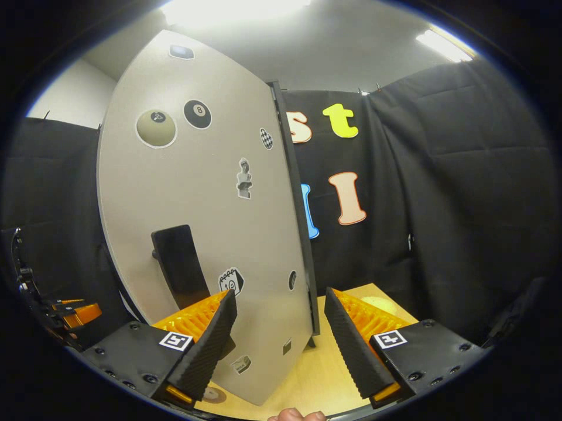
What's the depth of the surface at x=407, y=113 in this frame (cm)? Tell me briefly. The surface at x=407, y=113 lies at roughly 74.3cm from the camera.
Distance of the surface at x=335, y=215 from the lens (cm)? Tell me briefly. The depth of the surface at x=335, y=215 is 95.3cm.
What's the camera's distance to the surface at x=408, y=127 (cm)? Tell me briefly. The distance between the lens and the surface at x=408, y=127 is 76.1cm.
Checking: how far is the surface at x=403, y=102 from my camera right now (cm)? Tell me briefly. Along the camera's viewing axis, the surface at x=403, y=102 is 74.0cm out.
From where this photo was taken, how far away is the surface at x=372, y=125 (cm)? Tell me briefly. The z-distance from the camera to the surface at x=372, y=125 is 99.3cm.
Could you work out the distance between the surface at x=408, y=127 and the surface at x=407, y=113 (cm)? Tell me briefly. The Euclidean distance from the surface at x=408, y=127 to the surface at x=407, y=113 measures 10.0cm.
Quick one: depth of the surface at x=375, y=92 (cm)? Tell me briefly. The camera sees the surface at x=375, y=92 at a depth of 92.3cm.
